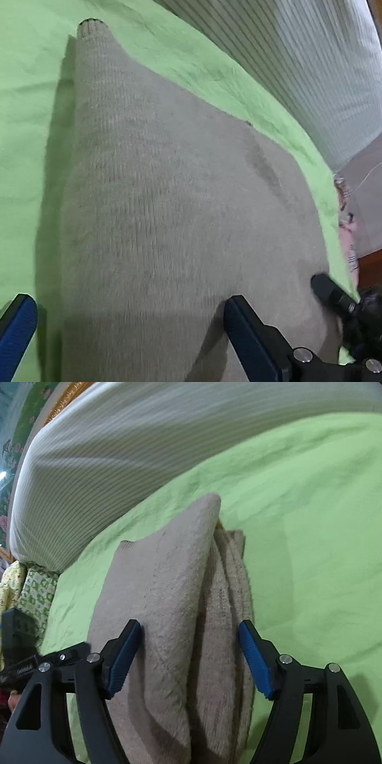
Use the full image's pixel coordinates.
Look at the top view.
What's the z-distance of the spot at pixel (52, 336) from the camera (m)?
About 0.105 metres.
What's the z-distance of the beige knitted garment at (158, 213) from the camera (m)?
About 0.119 metres.
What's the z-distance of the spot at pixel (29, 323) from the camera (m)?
About 0.087 metres.
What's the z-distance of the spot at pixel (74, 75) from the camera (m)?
About 0.170 metres.
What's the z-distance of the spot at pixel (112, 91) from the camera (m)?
About 0.144 metres.
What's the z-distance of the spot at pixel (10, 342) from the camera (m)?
About 0.069 metres.
